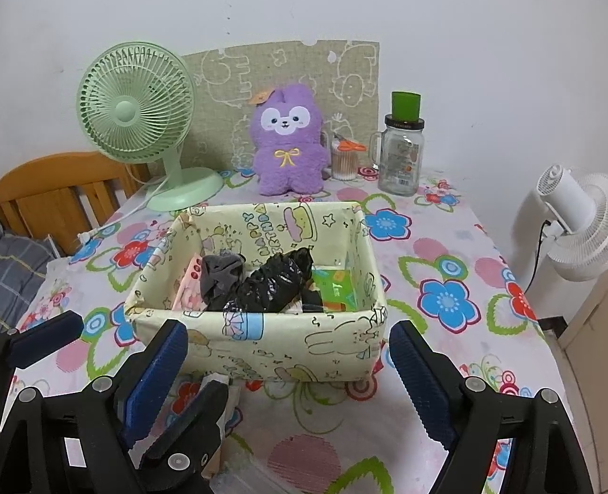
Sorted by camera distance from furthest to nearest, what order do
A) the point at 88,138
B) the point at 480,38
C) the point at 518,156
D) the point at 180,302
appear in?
1. the point at 518,156
2. the point at 480,38
3. the point at 88,138
4. the point at 180,302

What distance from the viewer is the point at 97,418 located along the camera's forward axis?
2.07 inches

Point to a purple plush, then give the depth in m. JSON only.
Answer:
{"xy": [288, 142], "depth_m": 0.491}

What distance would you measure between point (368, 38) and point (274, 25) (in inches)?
7.40

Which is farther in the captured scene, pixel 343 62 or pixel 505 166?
pixel 505 166

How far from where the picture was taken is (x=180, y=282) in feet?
0.90

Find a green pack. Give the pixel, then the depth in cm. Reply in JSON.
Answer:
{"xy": [335, 291], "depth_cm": 25.5}

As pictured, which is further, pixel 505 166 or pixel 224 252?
pixel 505 166

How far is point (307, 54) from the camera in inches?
19.32

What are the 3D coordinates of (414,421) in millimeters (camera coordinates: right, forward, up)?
(96, 203, -149)

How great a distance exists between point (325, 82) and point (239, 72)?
0.18 m

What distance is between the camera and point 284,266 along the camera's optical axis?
0.728 feet

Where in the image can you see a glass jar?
(401, 158)

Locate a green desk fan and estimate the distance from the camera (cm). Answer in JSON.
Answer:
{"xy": [139, 111], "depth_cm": 35.8}

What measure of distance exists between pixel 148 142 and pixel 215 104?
0.22 m

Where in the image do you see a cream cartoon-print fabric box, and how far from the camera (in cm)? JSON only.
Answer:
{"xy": [271, 347], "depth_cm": 19.5}

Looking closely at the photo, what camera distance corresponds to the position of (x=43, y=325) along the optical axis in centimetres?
10.8

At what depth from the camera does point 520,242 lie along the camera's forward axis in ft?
2.34

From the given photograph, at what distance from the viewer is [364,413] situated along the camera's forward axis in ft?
0.71

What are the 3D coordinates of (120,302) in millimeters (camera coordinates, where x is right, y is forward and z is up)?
(-240, 323, -73)

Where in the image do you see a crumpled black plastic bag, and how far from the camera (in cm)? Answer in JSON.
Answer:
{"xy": [274, 284], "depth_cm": 22.6}

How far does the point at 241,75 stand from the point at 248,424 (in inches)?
23.70

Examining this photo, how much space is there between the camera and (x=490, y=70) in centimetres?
45.8
